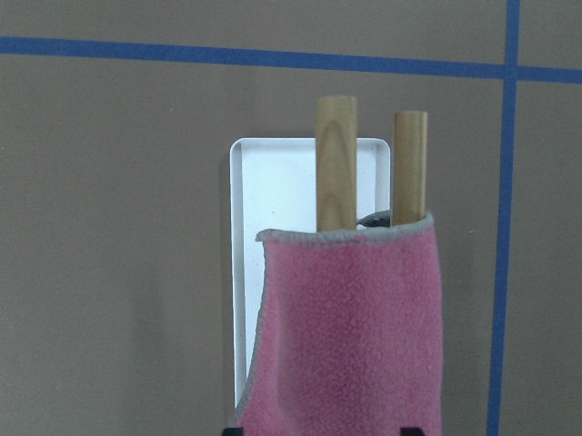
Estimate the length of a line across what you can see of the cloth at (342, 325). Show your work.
Actual size ≈ 8.0 cm
Edge pixels: (257, 325), (441, 325)
Apparent size = 441 - 257 = 184 px
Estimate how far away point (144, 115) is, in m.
0.265
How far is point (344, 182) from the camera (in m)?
0.151
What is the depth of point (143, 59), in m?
0.263
